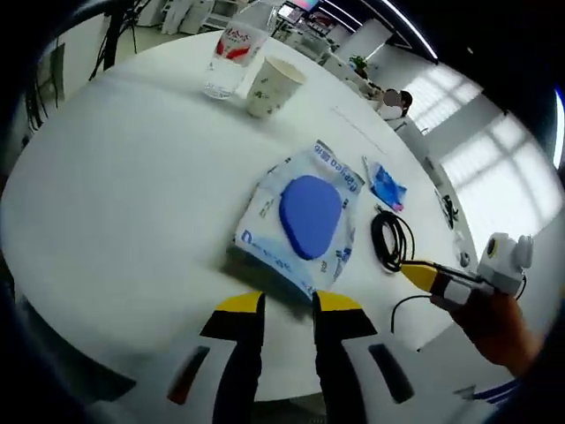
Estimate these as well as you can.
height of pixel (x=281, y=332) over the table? It's 0.0 centimeters up.
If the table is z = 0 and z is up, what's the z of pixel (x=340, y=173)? Its height is 2.1 centimeters.
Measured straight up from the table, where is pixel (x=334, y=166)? It's 2.1 centimeters up.
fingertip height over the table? I'd estimate 3.5 centimeters.
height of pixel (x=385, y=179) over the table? It's 1.8 centimeters up.
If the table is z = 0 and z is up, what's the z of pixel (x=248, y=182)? Its height is 0.0 centimeters.
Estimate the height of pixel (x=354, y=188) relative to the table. It's 1.7 centimeters up.
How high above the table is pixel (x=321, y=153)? Its height is 1.9 centimeters.
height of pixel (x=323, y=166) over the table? Its height is 1.5 centimeters.
